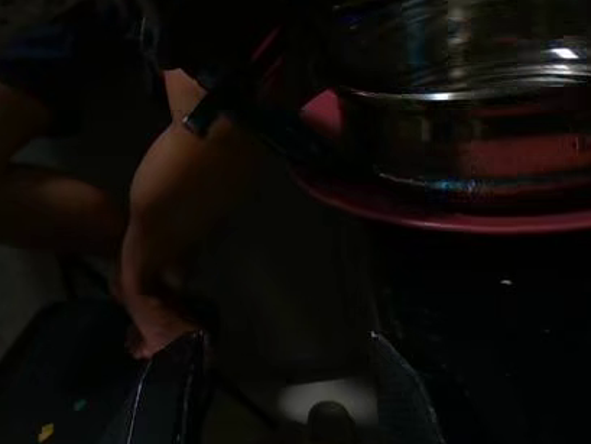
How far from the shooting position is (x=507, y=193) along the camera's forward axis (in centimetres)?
23.1

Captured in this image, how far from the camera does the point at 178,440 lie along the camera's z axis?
0.247ft

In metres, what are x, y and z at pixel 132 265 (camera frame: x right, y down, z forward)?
(-0.196, 0.052, 0.686)

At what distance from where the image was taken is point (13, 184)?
68.6 cm

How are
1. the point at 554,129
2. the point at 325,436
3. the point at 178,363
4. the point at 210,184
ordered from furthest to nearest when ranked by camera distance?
1. the point at 325,436
2. the point at 210,184
3. the point at 554,129
4. the point at 178,363

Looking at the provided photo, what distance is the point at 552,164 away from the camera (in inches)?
8.88

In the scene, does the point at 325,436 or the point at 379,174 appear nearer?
the point at 379,174

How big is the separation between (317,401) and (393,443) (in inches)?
40.06

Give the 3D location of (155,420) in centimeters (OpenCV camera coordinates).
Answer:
(-1.9, 2.8, 7.8)

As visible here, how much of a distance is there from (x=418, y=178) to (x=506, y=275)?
5.5 centimetres

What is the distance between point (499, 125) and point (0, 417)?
845mm

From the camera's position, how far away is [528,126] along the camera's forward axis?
0.225 m

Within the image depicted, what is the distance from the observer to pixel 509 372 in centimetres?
18.6

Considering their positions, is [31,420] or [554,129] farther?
[31,420]

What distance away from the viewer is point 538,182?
0.745ft

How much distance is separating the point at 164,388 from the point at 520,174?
0.182 meters

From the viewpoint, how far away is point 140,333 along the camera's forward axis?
2.405ft

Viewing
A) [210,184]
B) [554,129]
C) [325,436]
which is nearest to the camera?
[554,129]

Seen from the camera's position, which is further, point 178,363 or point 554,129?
point 554,129

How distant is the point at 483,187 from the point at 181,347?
17.3cm

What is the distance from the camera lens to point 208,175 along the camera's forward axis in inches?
23.62

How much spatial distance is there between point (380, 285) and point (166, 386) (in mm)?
156

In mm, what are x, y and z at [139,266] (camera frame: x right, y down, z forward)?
(-186, 53, 680)
